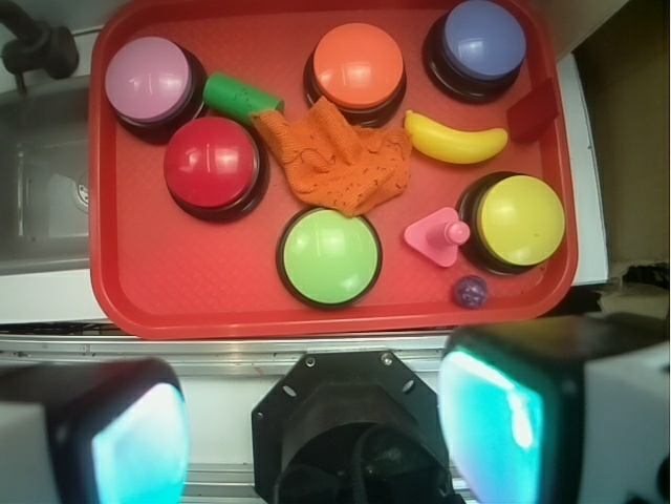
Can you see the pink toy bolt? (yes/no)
Yes.

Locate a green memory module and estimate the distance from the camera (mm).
I don't see any green memory module in this image.

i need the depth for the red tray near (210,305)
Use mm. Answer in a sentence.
The depth is 287 millimeters.

